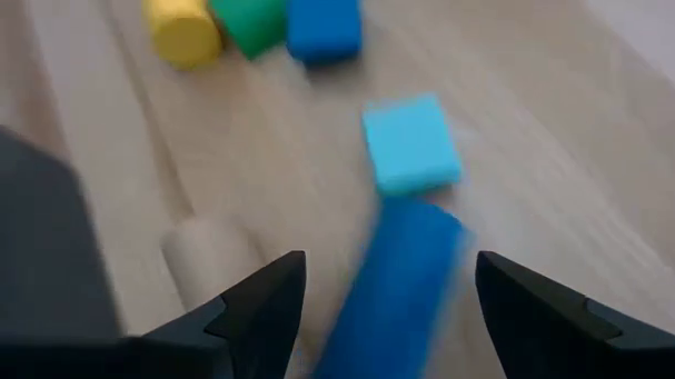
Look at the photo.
which way in the cam pic up or down so the jaws face the dark blue bar
Go down to aim at the dark blue bar.
i need the depth for the dark blue bar
A rough figure will do.
The camera is 11 centimeters from the dark blue bar.
how much do we translate the arm in the plane perpendicular to the gripper's axis to target the light blue cube
A rough figure will do.
Move the gripper 1 centimeter to the right and 3 centimeters up.
fingers to the tan cylinder how far
A rough figure will do.
roughly 6 centimeters
Would moving the gripper 1.7 centimeters in its pointing direction leave it still before the light blue cube? True or false?
True
